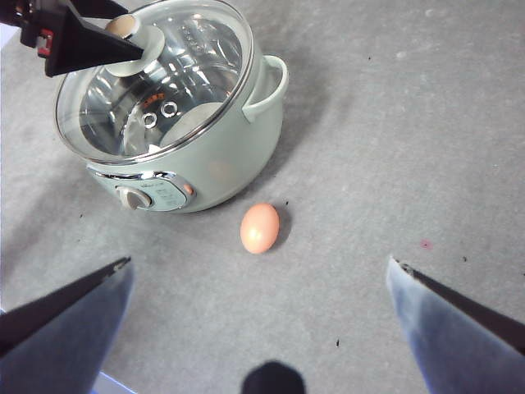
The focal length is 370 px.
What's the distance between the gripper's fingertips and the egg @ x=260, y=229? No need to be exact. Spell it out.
twenty-six centimetres

